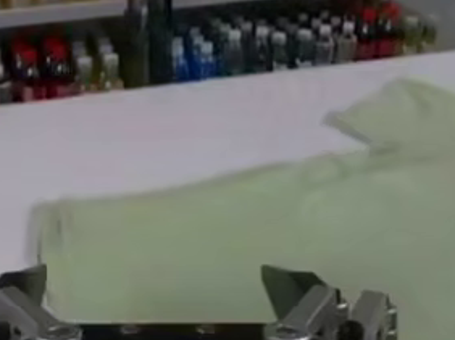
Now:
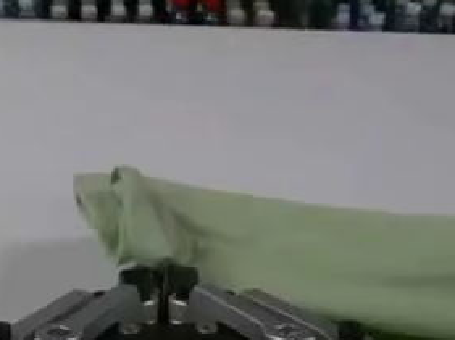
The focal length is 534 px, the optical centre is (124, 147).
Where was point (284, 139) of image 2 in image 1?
[145, 201]
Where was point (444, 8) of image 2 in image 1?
[259, 31]
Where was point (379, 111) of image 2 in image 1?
[217, 158]
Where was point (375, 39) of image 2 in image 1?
[204, 88]
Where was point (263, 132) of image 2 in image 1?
[126, 198]
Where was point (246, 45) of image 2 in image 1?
[97, 113]
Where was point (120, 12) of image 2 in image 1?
out of view
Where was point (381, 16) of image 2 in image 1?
[210, 45]
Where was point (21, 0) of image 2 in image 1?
out of view
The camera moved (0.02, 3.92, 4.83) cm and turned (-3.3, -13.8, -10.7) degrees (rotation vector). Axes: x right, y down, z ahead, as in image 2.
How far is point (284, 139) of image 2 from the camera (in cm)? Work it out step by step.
Match in image 1: (145, 201)
Lens distortion: small
With the camera's turn undone = (145, 201) rotated by (3.3, 13.8, 10.7) degrees = (268, 187)
Shift in y = 187 − 139 = 48 px
Pixels from centre = 187 − 147 = 40 px
Depth = (focal length × move down − pixels from centre × move ahead) ÷ shift = (534 × 3.92 − 40 × 4.83) ÷ 48 = (2093.28 − 193.2) ÷ 48 = 1900.08 ÷ 48 = 39.6 cm
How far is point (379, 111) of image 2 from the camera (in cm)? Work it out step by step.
Match in image 1: (217, 158)
Lens distortion: small
With the camera's turn undone = (217, 158) rotated by (3.3, 13.8, 10.7) degrees = (356, 158)
Shift in y = 158 − 111 = 47 px
Pixels from centre = 158 − 147 = 11 px
Depth = (focal length × move down − pixels from centre × move ahead) ÷ shift = (534 × 3.92 − 11 × 4.83) ÷ 47 = (2093.28 − 53.13) ÷ 47 = 2040.15 ÷ 47 = 43.4 cm
